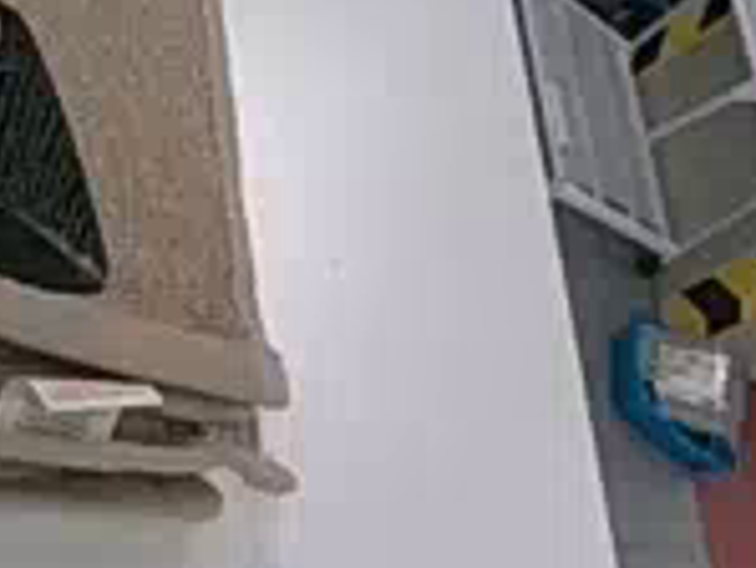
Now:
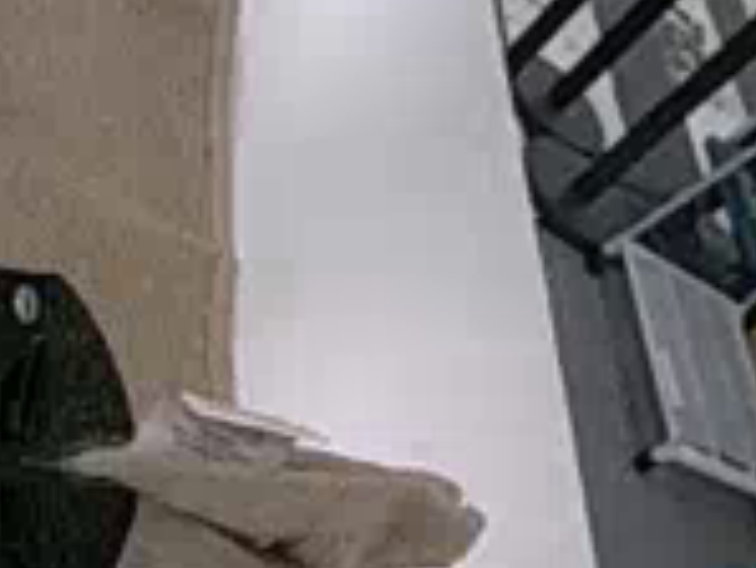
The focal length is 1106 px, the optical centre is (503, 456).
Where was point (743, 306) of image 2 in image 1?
[633, 44]
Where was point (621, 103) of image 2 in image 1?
out of view
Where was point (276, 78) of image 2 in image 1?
out of view
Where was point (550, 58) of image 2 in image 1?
out of view
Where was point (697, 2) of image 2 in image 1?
out of view
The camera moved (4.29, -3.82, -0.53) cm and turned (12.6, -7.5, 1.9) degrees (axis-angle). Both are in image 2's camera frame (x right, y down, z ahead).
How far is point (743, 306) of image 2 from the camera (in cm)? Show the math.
Same point in image 1: (633, 44)
Lens distortion: small
Without the rotation = (633, 44) rotated by (-12.6, 7.5, -1.9) degrees = (762, 292)
Parallax in x = 762 - 743 = 19 px
Pixels from centre = 762 - 503 = 259 px
Depth = (focal length * move right - pixels from centre * move ahead) / parallax = (1106 * 4.29 - 259 * (-0.53)) / 19 = (4744.74 - (-137.27)) / 19 = 4882.01 / 19 = 256.9 cm
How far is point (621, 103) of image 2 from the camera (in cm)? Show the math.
Same point in image 1: out of view, so can't triangulate
Depth by eye: about 291.7 cm
